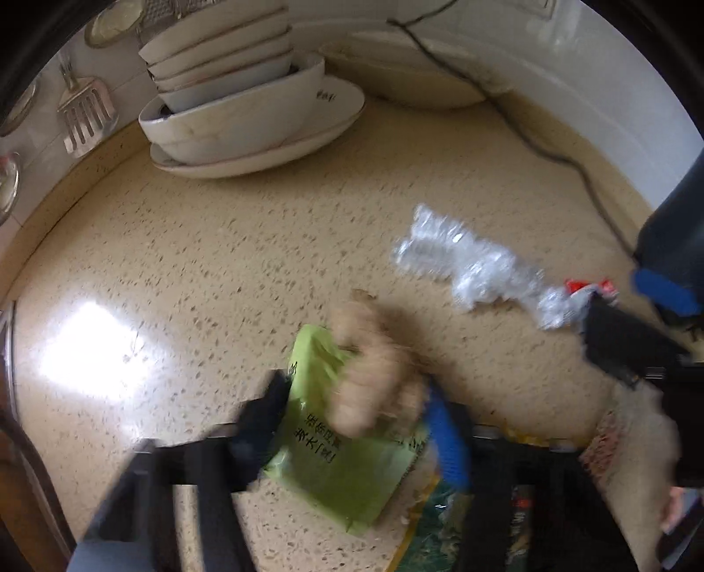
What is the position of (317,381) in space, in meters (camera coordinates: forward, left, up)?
(0.110, 0.014, -0.037)

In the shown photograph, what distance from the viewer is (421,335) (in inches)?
6.17

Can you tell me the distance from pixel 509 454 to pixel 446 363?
0.087 meters

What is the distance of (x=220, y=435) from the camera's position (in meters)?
0.073

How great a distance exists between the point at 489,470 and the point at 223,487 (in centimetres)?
7.2

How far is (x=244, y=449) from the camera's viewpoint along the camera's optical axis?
2.74 inches

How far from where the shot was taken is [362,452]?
108 millimetres

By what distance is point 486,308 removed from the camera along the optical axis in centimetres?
16.5

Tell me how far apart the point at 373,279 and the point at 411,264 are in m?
0.027

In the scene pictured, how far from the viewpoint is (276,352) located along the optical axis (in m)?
0.149

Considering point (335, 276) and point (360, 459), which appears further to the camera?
point (335, 276)

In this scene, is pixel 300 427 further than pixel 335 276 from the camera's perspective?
No

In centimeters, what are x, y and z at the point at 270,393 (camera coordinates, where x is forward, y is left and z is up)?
(9.6, 3.0, -3.8)

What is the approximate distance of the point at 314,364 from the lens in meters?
0.113

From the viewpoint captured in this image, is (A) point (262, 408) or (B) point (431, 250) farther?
(B) point (431, 250)

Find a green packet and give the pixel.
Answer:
(335,480)

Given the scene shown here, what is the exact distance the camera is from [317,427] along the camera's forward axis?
4.08 inches

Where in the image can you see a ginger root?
[374,374]

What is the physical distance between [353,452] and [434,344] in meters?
0.079
